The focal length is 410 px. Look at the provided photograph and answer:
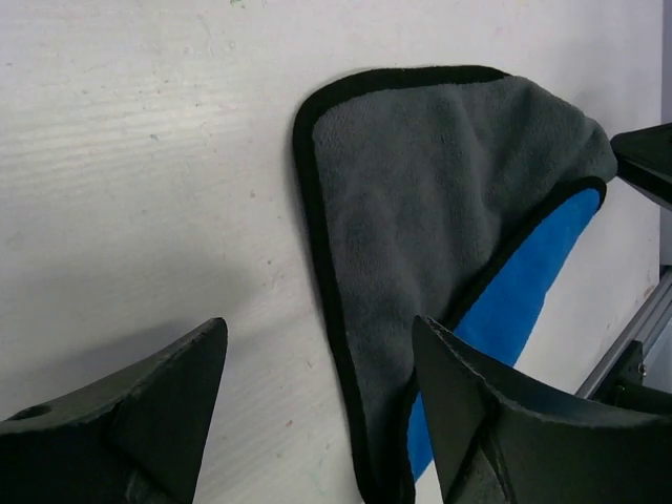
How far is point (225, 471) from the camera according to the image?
17.9 cm

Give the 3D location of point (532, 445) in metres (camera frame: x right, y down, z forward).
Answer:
(0.029, 0.029, 0.061)

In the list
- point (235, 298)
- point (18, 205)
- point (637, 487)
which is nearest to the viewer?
point (637, 487)

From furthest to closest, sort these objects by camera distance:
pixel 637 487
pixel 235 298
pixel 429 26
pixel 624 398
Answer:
pixel 624 398
pixel 429 26
pixel 235 298
pixel 637 487

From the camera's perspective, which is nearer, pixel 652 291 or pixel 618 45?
pixel 618 45

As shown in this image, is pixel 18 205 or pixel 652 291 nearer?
pixel 18 205

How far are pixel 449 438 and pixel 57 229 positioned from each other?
136 mm

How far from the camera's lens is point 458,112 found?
9.55 inches

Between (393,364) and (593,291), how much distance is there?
0.31 m

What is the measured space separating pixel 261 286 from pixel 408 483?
0.15 m

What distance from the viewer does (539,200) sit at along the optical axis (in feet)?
0.94

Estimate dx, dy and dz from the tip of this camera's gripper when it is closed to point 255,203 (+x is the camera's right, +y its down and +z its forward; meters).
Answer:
(-0.029, -0.047, 0.028)

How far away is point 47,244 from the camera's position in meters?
0.13

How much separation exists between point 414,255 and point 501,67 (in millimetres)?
156

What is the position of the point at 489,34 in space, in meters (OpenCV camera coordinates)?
(0.098, -0.148, 0.271)

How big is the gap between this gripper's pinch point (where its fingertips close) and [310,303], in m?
0.05

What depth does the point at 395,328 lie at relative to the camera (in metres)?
0.23

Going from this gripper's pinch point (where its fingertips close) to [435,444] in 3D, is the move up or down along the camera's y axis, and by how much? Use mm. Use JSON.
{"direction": "down", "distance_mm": 31}

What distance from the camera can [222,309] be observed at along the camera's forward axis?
17.1 cm

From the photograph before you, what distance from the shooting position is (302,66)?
184 mm

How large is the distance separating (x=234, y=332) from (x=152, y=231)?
0.178 feet

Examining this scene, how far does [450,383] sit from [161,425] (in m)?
0.07

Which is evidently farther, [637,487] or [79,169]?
[79,169]

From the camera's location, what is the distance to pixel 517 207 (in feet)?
0.94

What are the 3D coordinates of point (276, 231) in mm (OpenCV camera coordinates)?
(-30, -11, 184)

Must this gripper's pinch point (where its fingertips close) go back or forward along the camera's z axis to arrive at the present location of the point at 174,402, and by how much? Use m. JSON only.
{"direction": "back", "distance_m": 0.048}

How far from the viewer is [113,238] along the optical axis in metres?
0.14
